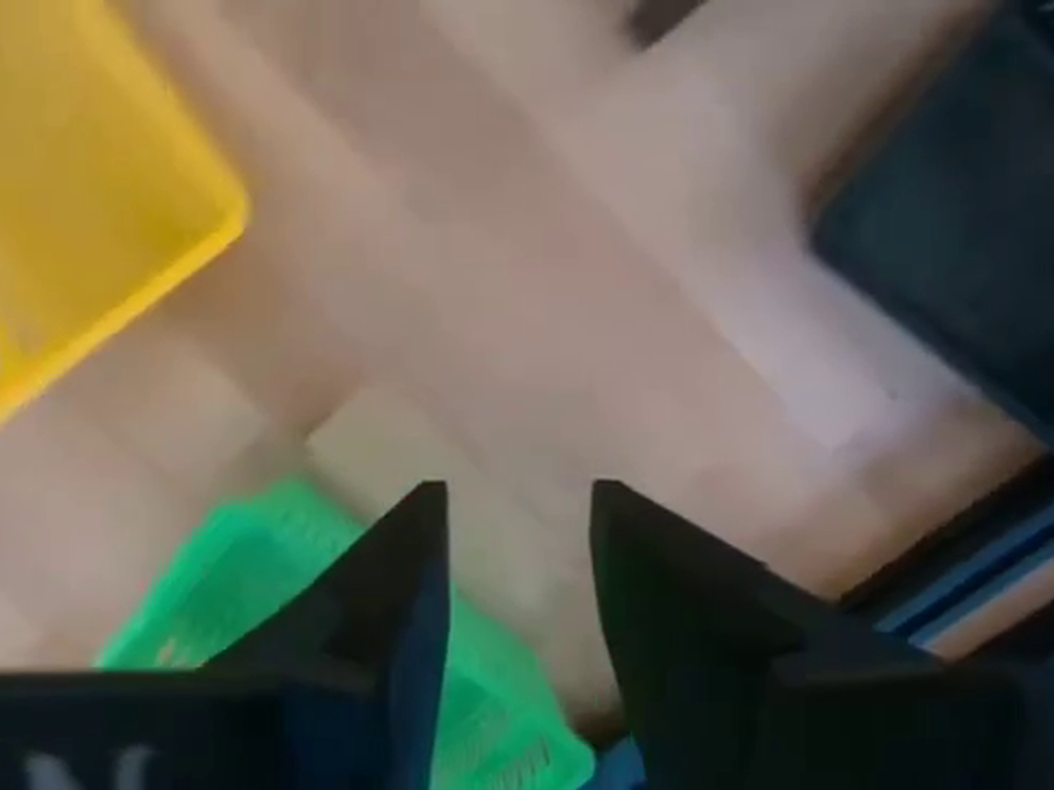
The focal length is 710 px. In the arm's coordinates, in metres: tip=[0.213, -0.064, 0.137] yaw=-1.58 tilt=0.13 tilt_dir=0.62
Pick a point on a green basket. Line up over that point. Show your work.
Green basket: pixel (486, 747)
Spot straight below the gripper: (511, 337)
Error right in the picture: about -0.005 m
Error up in the picture: about -0.166 m
Picture right, in the arm's axes = (cos(yaw), sin(yaw)) = (cos(-1.58), sin(-1.58)) = (-0.009, -1.000)
Picture up, in the arm's axes = (-sin(yaw), cos(yaw)) = (1.000, -0.009)
Move = error right * picture right + error up * picture up = -0.005 * (-0.009, -1.000) + (-0.166) * (1.000, -0.009) = (-0.166, 0.006) m
New position = tip + move = (0.213, -0.064) + (-0.166, 0.006) = (0.047, -0.058) m
Length of the move = sqrt((-0.166)^2 + 0.006^2) = 0.166 m
Lined up before the move (within 0.02 m)? 0.166 >= 0.02, so no
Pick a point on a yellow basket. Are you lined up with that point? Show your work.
Yellow basket: pixel (3, 189)
Spot straight below the gripper: (511, 337)
Error right in the picture: about -0.184 m
Error up in the picture: about 0.052 m
Picture right, in the arm's axes = (cos(yaw), sin(yaw)) = (cos(-1.58), sin(-1.58)) = (-0.009, -1.000)
Picture up, in the arm's axes = (-sin(yaw), cos(yaw)) = (1.000, -0.009)
Move = error right * picture right + error up * picture up = -0.184 * (-0.009, -1.000) + 0.052 * (1.000, -0.009) = (0.054, 0.184) m
New position = tip + move = (0.213, -0.064) + (0.054, 0.184) = (0.267, 0.120) m
Length of the move = sqrt(0.054^2 + 0.184^2) = 0.192 m
Lined up (within 0.02 m)? 0.192 >= 0.02, so no
